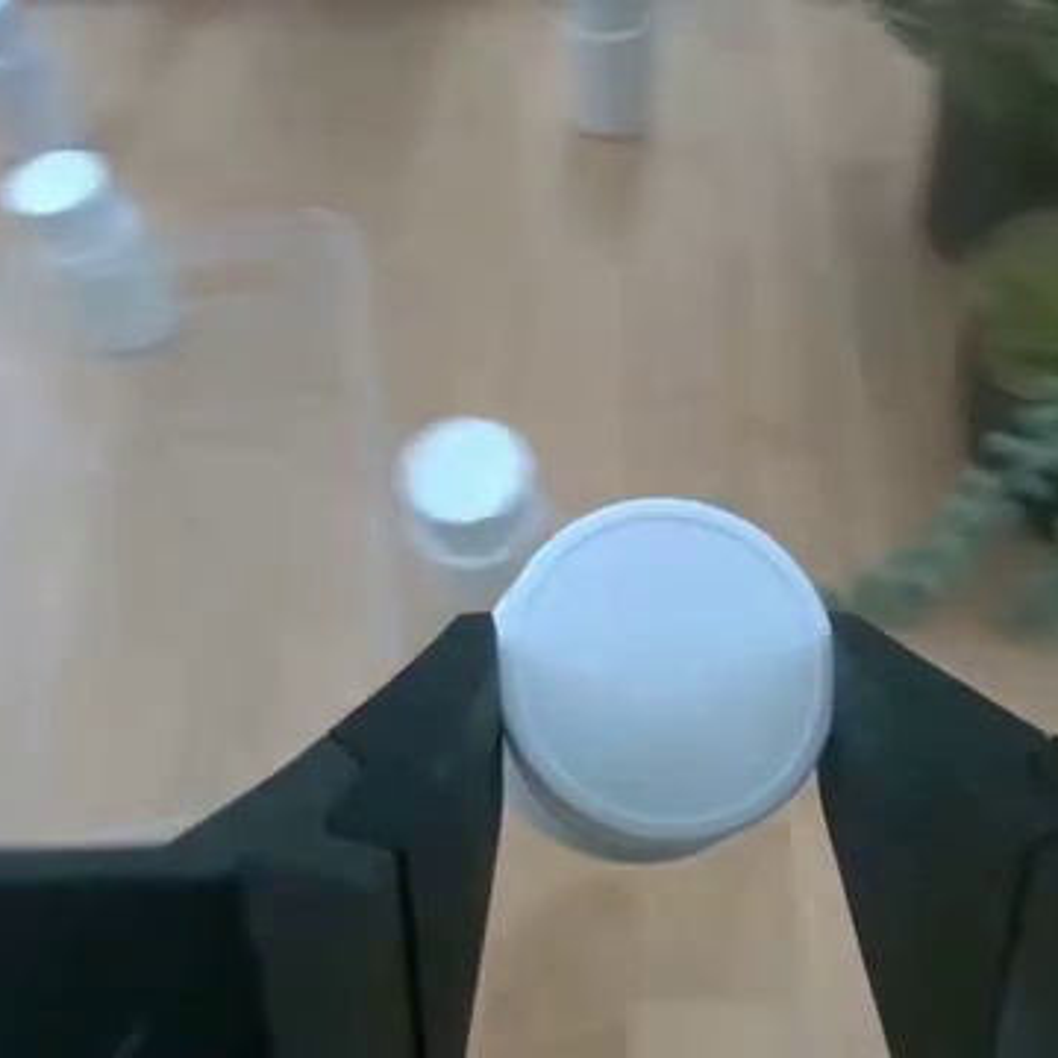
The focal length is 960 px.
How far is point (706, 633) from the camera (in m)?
0.10
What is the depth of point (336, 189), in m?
0.44
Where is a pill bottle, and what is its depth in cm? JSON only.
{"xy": [665, 677], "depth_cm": 9.5}
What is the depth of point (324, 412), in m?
0.37
